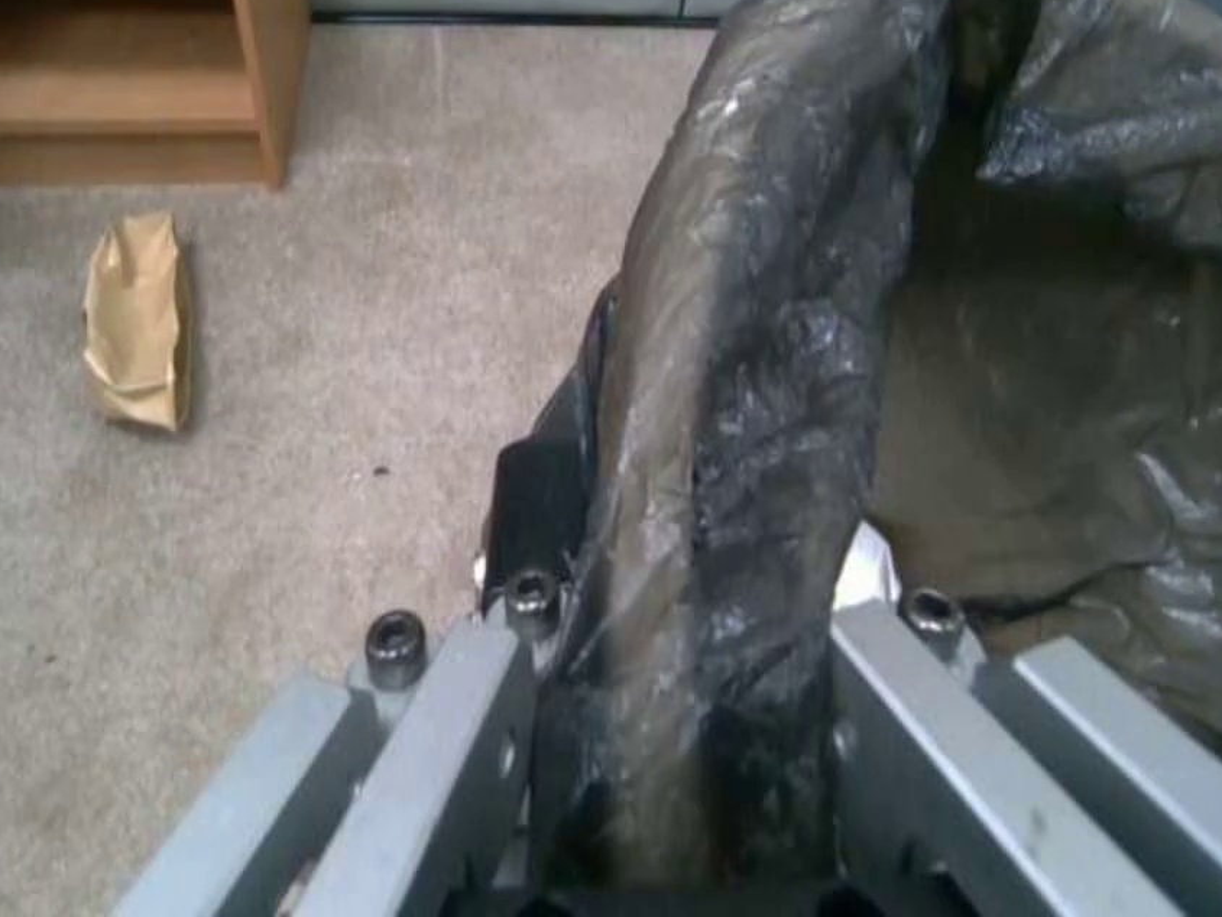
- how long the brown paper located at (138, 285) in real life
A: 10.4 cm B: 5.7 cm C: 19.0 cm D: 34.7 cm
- C
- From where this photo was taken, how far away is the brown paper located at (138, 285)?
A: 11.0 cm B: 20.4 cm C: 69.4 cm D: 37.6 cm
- C
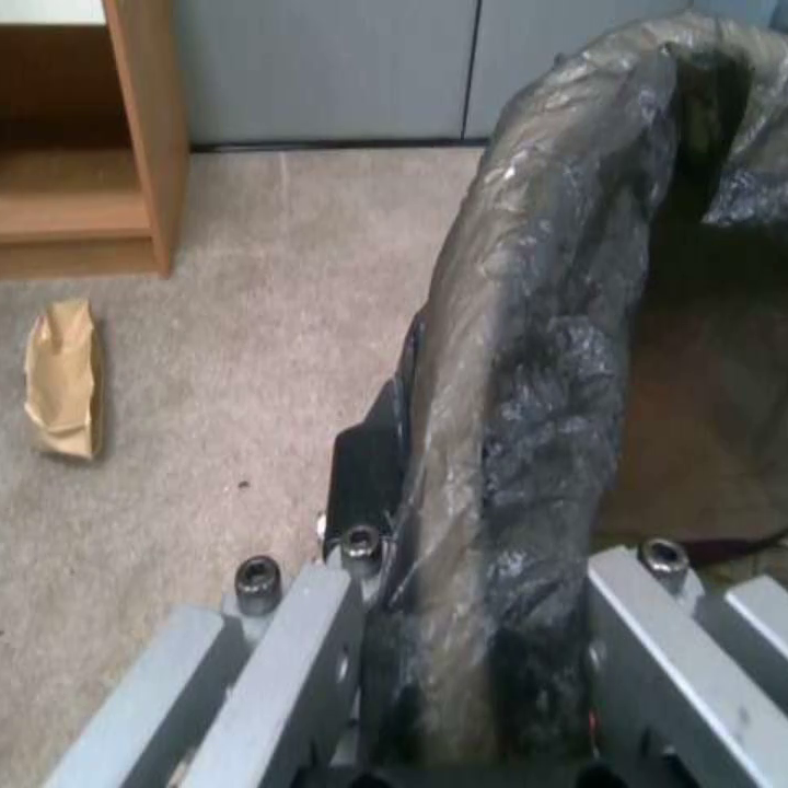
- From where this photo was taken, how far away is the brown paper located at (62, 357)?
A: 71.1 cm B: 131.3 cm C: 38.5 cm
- A
